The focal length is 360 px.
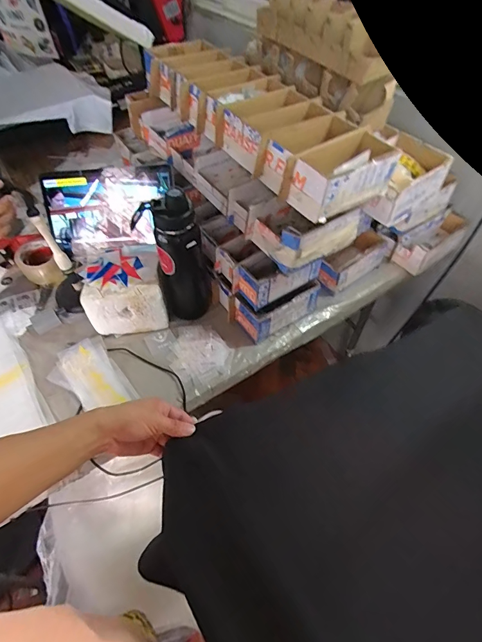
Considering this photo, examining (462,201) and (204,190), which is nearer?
(204,190)

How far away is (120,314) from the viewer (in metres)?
0.71

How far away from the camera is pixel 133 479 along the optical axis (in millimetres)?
955

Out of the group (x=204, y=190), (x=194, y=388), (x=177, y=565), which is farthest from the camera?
(x=204, y=190)

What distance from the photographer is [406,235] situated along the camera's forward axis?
0.83 m

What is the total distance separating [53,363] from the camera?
72.9 cm

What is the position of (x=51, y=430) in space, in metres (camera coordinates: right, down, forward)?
(-0.227, 0.131, 0.437)

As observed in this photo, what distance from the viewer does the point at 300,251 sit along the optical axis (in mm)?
593

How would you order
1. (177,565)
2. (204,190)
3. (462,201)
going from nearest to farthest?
(177,565) → (204,190) → (462,201)

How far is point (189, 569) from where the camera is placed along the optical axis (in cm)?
45.4

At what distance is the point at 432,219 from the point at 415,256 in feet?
0.37

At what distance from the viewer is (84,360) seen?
722 mm

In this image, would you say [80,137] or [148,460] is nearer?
[148,460]

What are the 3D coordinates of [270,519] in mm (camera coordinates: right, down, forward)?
(37, 253, 465)

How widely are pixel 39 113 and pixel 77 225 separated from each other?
2.558 feet

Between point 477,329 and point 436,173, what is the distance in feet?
1.04

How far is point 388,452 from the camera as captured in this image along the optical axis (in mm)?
457

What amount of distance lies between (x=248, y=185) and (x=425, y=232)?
482 mm

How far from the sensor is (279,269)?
24.63 inches

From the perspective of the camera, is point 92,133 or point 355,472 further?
point 92,133

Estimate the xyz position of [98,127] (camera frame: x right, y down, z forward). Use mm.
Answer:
(-560, -759, 1427)

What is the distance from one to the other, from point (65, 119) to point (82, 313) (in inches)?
36.13

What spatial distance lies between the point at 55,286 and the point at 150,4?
1.23m
